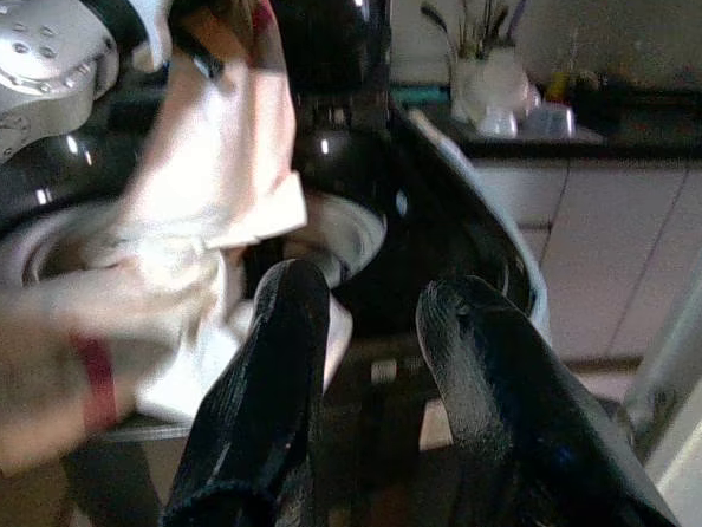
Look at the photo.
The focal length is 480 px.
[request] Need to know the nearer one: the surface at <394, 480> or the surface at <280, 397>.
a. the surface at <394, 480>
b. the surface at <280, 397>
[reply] b
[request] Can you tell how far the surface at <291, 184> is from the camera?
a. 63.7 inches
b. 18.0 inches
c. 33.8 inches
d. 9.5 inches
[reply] b
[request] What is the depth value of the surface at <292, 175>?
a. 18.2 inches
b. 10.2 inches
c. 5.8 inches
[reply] a
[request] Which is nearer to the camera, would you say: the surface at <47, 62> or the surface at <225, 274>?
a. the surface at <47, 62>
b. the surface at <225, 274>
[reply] a
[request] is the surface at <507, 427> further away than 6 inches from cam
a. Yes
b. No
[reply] b
